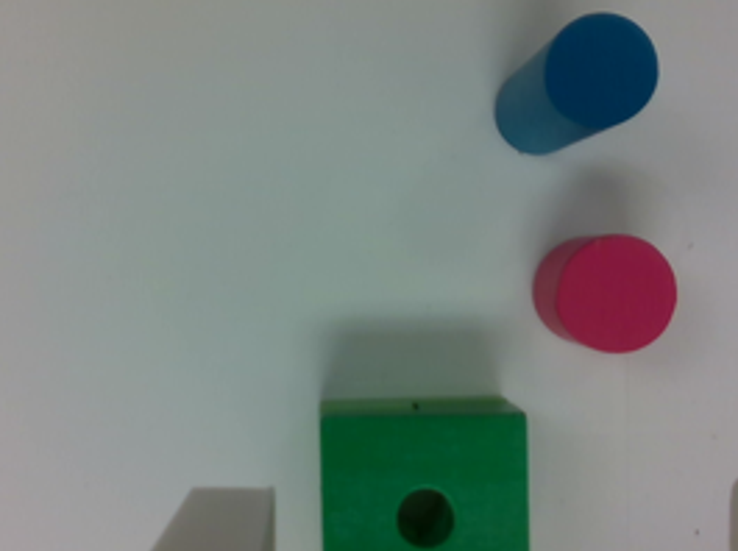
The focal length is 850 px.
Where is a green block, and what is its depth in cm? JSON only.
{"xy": [424, 477], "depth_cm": 25.0}
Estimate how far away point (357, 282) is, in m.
0.276
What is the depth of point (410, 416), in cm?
25.0
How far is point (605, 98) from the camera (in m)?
0.217
